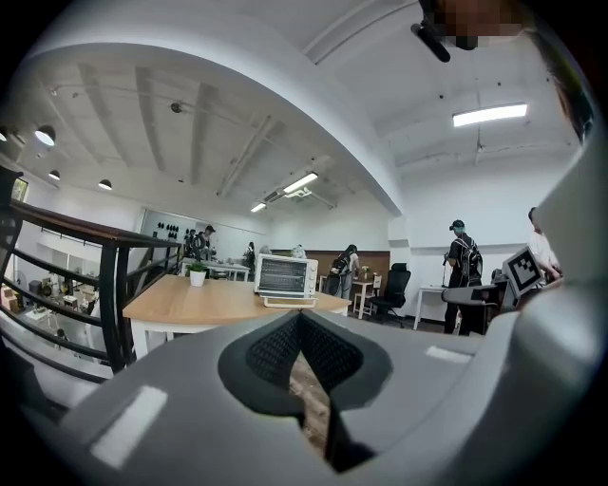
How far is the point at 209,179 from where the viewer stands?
4778 millimetres

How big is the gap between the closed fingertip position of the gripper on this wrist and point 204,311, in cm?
59.8

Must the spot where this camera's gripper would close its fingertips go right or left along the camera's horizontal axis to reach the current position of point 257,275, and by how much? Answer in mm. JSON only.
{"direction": "left", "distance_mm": 290}

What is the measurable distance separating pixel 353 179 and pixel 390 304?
3136 mm

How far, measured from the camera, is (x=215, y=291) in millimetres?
787

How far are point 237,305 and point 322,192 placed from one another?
443.5 centimetres

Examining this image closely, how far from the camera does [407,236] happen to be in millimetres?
2519

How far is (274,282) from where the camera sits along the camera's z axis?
95.4 cm

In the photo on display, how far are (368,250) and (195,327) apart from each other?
370.2 centimetres

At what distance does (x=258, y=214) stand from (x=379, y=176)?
5.42 meters

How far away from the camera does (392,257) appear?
2.80 m

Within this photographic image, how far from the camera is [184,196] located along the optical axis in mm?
4691

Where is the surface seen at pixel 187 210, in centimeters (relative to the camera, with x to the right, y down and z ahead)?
(-454.7, -121.7, 478.2)

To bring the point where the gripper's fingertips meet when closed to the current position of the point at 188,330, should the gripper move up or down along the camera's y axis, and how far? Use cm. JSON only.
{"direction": "down", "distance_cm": 27.6}

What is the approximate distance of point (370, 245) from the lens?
3425 mm

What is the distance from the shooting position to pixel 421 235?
8.294 ft

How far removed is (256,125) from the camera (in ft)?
7.63

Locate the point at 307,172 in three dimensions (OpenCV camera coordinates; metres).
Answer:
(0.157, -1.824, 3.590)

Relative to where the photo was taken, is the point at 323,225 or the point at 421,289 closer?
the point at 421,289

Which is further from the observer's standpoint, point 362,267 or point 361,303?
point 362,267

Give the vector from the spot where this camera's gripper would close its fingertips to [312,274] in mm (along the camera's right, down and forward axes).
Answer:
(68, 191, 888)

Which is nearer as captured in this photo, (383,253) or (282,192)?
(383,253)

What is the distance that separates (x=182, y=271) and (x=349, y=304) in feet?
8.07

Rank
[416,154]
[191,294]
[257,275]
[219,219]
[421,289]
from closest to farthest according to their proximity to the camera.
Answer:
[191,294]
[257,275]
[421,289]
[416,154]
[219,219]

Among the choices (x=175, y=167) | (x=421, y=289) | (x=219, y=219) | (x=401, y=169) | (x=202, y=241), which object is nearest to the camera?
(x=202, y=241)

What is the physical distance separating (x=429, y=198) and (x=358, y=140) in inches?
91.11

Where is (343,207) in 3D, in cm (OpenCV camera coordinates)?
(130.9, -103.9, 430.0)
